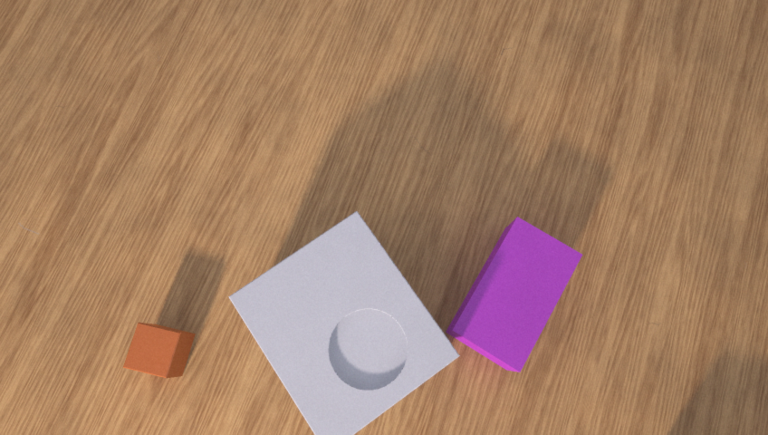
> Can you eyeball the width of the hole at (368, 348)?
About 4 cm.
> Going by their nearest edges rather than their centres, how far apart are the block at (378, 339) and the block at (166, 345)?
About 4 cm.
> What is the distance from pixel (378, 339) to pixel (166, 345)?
About 12 cm.
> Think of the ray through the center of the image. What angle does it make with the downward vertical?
About 14°.
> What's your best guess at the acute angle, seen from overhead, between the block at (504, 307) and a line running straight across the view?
About 58°.
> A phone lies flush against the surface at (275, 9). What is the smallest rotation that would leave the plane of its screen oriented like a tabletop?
About 0°.
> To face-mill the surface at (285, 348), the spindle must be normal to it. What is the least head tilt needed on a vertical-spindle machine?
About 0°.
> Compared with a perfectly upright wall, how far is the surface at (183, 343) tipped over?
About 0°.
